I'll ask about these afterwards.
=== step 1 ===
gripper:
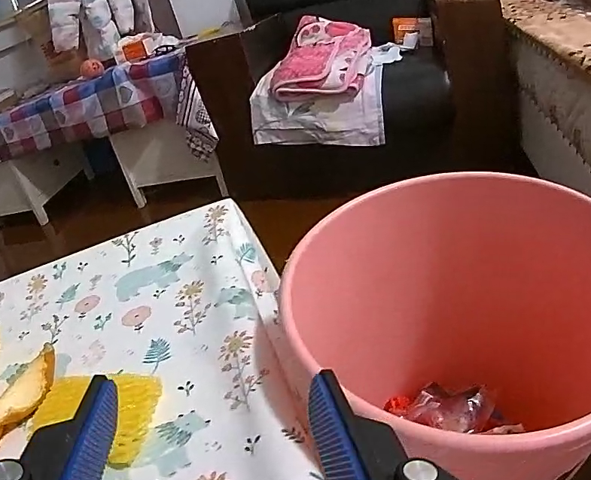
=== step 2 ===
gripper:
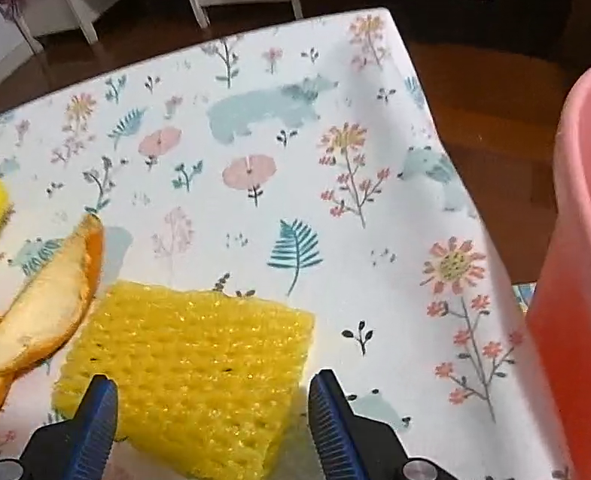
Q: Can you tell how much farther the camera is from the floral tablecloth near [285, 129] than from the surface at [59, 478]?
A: approx. 0.144 metres
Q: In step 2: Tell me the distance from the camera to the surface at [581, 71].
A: approx. 0.986 metres
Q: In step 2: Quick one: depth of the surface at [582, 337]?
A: approx. 0.110 metres
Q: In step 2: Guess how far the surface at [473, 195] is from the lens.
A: approx. 0.807 metres
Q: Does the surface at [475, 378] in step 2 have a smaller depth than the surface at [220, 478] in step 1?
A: yes
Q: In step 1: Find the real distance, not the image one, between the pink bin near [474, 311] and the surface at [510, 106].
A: approx. 1.011 metres
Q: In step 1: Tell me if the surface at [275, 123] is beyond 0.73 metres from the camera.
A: yes
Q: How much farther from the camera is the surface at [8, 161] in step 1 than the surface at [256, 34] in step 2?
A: 1.368 metres
